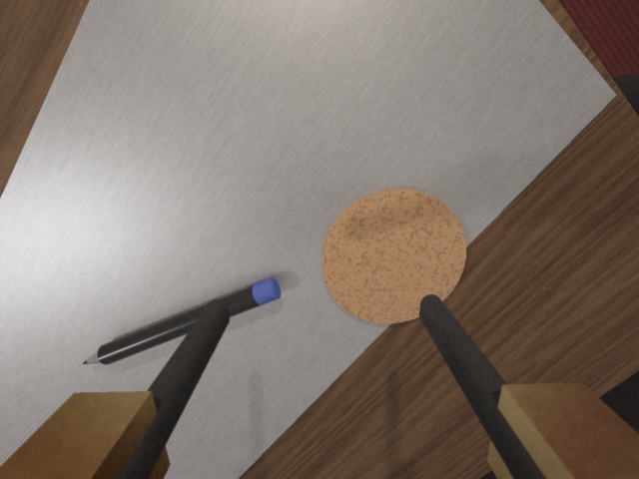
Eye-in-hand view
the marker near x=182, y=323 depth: 0.183 m
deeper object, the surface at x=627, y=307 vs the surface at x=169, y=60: the surface at x=627, y=307
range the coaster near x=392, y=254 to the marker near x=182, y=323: 0.140 m
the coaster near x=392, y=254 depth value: 0.182 m
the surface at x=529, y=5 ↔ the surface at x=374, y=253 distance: 0.150 m
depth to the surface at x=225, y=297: 0.184 m
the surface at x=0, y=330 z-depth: 0.196 m
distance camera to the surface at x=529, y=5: 0.145 m
